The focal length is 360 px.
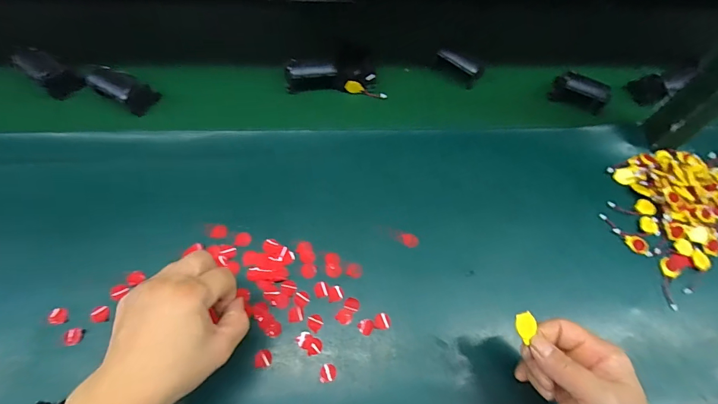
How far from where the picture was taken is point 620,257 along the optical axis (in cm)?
41.8

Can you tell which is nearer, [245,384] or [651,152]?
[245,384]

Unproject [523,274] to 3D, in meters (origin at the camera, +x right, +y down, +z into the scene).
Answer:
(0.187, 0.083, 0.411)

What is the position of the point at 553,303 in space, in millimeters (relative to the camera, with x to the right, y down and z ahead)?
(216, 112, 400)

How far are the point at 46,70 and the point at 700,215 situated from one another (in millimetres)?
831

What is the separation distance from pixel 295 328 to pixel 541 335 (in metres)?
0.23

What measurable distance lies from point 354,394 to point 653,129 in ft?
1.65

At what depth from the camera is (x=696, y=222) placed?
1.417 ft

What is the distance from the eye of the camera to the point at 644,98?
54.1 cm

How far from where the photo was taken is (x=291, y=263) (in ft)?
1.28

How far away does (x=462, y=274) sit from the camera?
1.325 feet

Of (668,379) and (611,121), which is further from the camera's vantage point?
(611,121)

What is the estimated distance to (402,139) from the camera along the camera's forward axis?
0.49 metres

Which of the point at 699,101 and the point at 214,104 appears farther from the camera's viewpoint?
the point at 214,104

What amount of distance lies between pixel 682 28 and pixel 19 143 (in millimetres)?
962

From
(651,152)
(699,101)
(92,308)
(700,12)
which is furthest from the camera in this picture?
(700,12)

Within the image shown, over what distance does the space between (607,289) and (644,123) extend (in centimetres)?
24.8

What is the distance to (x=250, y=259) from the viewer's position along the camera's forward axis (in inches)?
15.31

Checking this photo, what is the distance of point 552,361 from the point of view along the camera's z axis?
28.1cm

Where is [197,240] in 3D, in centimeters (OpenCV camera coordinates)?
(-17.7, 4.3, 39.5)

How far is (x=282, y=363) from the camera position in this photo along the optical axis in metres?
0.34

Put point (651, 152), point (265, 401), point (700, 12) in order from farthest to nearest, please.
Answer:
point (700, 12) → point (651, 152) → point (265, 401)

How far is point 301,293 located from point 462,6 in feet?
2.48
